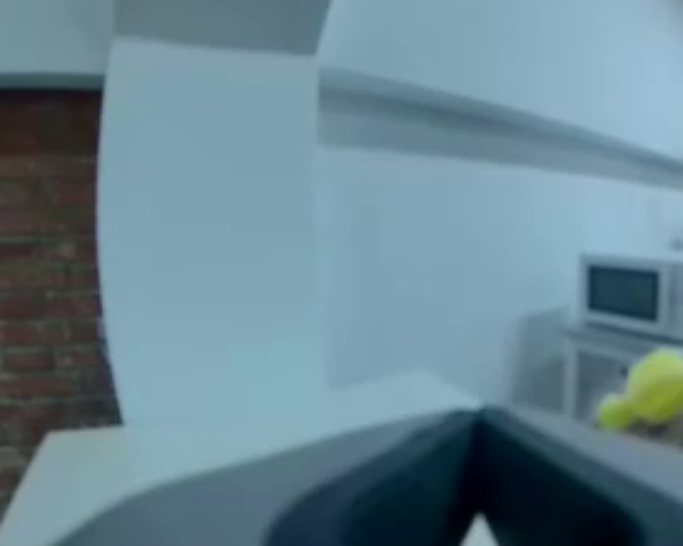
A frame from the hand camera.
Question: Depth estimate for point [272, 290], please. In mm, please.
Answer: Roughly 761 mm.

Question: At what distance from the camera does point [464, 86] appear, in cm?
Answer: Roughly 87.4 cm.

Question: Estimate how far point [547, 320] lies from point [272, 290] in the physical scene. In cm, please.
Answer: Roughly 103.7 cm.

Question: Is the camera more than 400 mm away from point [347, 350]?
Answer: Yes.

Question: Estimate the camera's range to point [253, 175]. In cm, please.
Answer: Roughly 72.3 cm.

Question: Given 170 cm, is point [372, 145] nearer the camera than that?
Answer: Yes.

